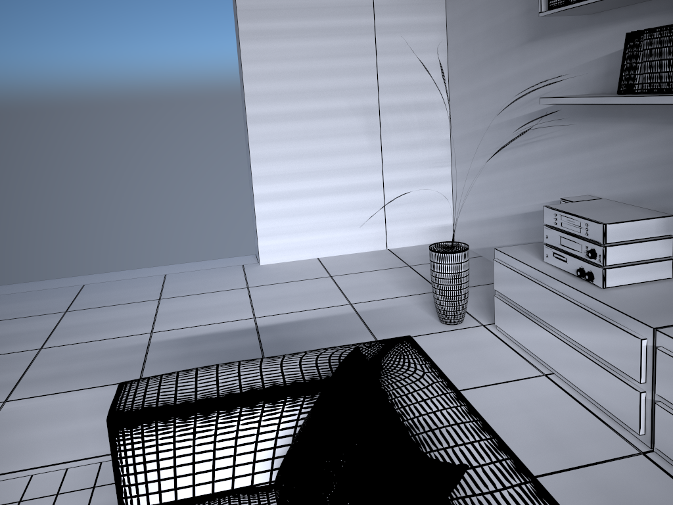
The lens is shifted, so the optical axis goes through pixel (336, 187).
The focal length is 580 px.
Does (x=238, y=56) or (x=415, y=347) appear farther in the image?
(x=238, y=56)

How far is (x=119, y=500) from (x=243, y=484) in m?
0.31

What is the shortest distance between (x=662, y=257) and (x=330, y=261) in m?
2.64

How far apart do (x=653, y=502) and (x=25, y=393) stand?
8.69 ft

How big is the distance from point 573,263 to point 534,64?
4.82 feet

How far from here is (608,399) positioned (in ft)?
7.23

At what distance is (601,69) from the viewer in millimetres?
2925

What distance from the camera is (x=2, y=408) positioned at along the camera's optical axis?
2.63m

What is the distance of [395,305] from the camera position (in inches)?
141

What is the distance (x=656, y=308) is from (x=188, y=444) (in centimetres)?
170

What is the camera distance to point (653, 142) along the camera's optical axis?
2627 mm

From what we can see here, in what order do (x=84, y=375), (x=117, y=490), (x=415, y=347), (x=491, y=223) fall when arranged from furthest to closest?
1. (x=491, y=223)
2. (x=84, y=375)
3. (x=415, y=347)
4. (x=117, y=490)

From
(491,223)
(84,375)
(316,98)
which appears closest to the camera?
(84,375)

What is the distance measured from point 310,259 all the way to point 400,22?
2031mm

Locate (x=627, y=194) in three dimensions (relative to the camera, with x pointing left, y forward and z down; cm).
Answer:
(-142, 282, 3)

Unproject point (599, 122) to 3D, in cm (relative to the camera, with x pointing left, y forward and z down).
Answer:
(-135, 298, -34)

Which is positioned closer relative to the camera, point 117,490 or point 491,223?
point 117,490

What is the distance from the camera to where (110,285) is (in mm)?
4388

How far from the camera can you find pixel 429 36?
15.4 feet

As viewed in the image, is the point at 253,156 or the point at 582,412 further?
the point at 253,156

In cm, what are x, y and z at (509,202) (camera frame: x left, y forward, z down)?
(-119, 398, 10)

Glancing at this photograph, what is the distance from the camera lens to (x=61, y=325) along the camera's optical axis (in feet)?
11.9

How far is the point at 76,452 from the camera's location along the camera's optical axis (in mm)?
2258
